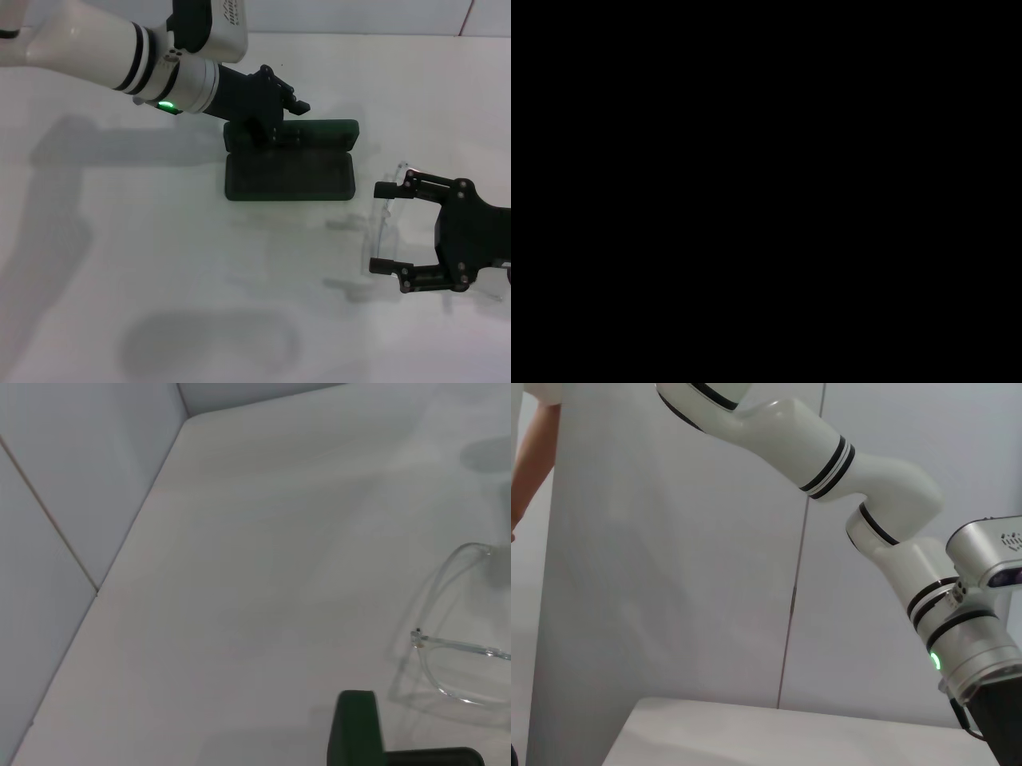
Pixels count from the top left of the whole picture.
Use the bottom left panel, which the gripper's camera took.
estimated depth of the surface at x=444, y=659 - 32 centimetres
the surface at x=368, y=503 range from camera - 47 centimetres
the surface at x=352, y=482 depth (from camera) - 51 centimetres
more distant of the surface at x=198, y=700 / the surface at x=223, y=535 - the surface at x=223, y=535
